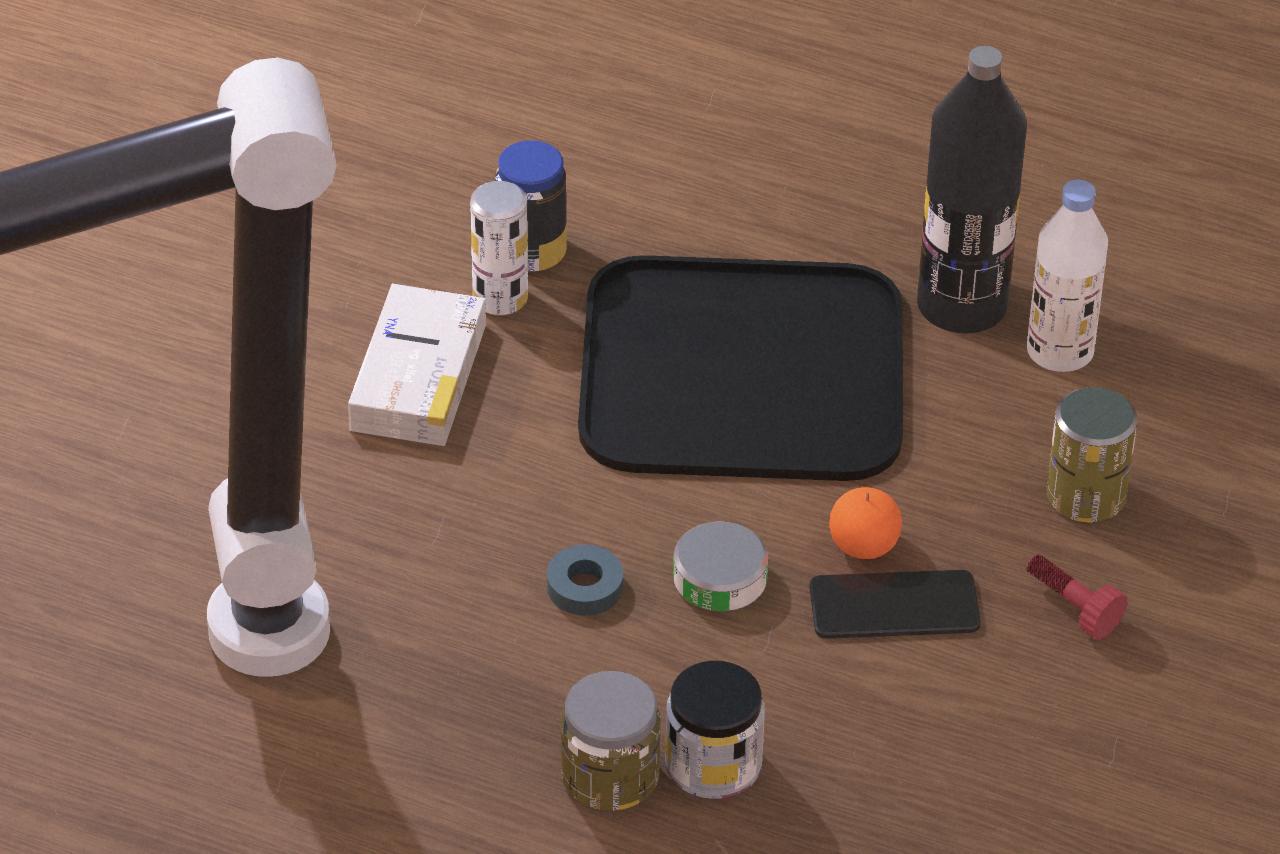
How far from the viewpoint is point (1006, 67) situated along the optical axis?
426.6 cm

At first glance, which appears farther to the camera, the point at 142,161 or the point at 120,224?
the point at 120,224

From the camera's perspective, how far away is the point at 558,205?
3.995m

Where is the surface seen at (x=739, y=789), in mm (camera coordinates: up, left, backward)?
(-312, -86, -3588)

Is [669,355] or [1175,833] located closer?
[1175,833]

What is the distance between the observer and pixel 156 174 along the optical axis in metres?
3.273

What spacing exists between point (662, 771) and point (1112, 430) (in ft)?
1.708

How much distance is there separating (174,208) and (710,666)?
2.797 feet

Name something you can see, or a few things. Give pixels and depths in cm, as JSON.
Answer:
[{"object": "bolt", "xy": [1091, 604], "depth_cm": 369.9}]

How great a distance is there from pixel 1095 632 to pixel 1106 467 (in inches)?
6.27

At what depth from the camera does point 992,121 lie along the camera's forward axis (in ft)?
12.535

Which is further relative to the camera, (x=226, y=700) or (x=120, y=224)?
(x=120, y=224)

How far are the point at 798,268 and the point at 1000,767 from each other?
0.636 metres

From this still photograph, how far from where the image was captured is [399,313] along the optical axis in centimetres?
395.2

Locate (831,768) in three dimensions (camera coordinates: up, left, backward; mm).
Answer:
(-296, -166, -3620)

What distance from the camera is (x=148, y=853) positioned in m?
3.546

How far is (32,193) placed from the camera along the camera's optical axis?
3274mm

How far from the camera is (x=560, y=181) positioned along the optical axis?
3986 mm
